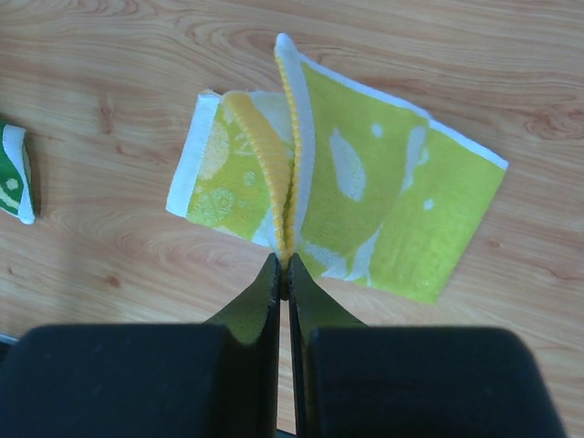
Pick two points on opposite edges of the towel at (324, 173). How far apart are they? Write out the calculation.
Actual span ~ 25.4 cm
Opposite edges: (196, 107), (465, 246)
Apparent span = sqrt((465 - 196)**2 + (246 - 107)**2) = 303 px
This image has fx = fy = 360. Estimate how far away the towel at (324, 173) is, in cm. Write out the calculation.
Distance from the camera = focal length * actual span / apparent span = 360 * 25.4 / 303 = 30.2 cm
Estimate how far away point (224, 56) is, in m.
0.299
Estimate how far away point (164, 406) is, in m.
0.030
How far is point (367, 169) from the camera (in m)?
0.263
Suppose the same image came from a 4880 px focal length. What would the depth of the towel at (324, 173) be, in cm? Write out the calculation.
Distance from the camera = focal length * actual span / apparent span = 4880 * 25.4 / 303 = 409.1 cm
